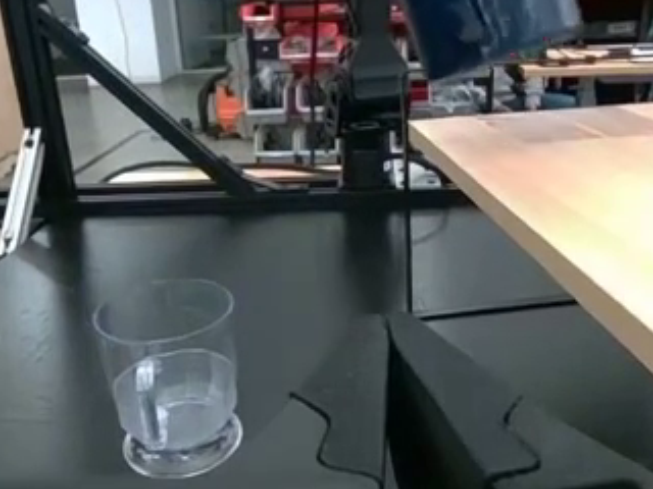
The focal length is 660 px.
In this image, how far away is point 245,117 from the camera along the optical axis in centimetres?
210.5

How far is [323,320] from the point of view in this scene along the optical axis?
1.682 feet

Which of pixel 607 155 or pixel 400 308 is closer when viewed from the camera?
pixel 607 155

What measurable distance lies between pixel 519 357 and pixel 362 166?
0.322m

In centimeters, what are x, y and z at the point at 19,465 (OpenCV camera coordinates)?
(-17.2, 12.4, 37.0)

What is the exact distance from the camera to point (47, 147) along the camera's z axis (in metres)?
0.705

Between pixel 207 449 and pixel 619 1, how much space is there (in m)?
2.911

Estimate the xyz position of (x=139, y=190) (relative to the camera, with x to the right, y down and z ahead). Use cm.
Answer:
(-21.6, -6.3, 76.3)

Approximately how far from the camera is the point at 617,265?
21.2 centimetres

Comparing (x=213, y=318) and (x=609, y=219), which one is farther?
(x=213, y=318)

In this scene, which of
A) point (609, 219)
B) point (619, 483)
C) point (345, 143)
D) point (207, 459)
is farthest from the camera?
point (345, 143)

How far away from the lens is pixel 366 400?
0.074 meters

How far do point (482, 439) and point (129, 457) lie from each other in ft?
1.100

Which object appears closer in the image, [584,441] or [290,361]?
[584,441]

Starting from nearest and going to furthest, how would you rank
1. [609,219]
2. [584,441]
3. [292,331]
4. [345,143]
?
[584,441], [609,219], [292,331], [345,143]

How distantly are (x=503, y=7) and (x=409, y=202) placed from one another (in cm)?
39.5

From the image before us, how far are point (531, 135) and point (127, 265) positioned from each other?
0.395 m

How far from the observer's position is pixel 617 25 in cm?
273.6

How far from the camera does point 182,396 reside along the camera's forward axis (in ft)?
1.097

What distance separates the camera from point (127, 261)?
632mm

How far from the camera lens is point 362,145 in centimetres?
71.2

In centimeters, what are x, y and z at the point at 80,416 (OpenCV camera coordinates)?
(-15.4, 10.8, 41.4)

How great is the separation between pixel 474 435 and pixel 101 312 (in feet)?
1.031
